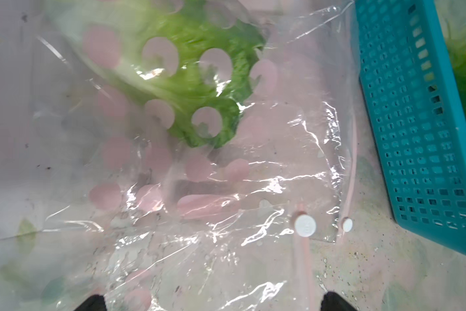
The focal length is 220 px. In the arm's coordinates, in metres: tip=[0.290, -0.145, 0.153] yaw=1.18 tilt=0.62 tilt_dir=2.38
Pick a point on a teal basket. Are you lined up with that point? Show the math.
Teal basket: pixel (461, 179)
Going straight down, the gripper lands at: (179, 237)
Error right in the picture ≈ 0.240 m
Error up in the picture ≈ 0.052 m
Picture right, in the arm's axes = (cos(yaw), sin(yaw)) = (cos(1.18), sin(1.18)) = (0.381, 0.925)
Picture up, in the arm's axes = (-sin(yaw), cos(yaw)) = (-0.925, 0.381)
Move = error right × picture right + error up × picture up = 0.240 × (0.381, 0.925) + 0.052 × (-0.925, 0.381) = (0.043, 0.242) m
Goal = tip + move = (0.290, -0.145) + (0.043, 0.242) = (0.333, 0.097) m
Length of the move = √(0.043² + 0.242²) = 0.246 m
Lined up (within 0.02 m)? 0.246 ≥ 0.02, so no
